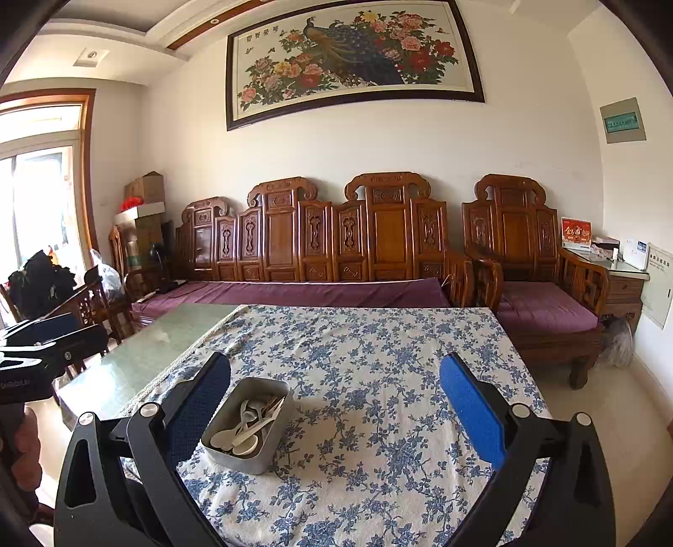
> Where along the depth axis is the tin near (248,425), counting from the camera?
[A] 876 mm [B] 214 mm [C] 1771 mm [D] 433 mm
[D]
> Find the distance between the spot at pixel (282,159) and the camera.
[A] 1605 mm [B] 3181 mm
[A]
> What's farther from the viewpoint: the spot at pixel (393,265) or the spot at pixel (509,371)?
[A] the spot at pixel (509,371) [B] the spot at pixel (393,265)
[B]
